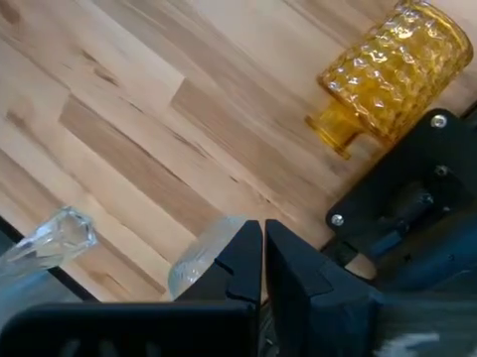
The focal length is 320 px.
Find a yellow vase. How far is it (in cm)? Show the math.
Position in the image: (391, 73)
Opposite edges: (355, 45), (421, 114)
Apparent size = √((421 − 355)² + (114 − 45)²) = 95 px
True size ≈ 6.2 cm
Depth = focal length × true size ÷ apparent size = 320 × 6.2 ÷ 95 = 20.9 cm
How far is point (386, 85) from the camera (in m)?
0.198
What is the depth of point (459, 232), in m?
0.142
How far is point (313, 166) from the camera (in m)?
0.292
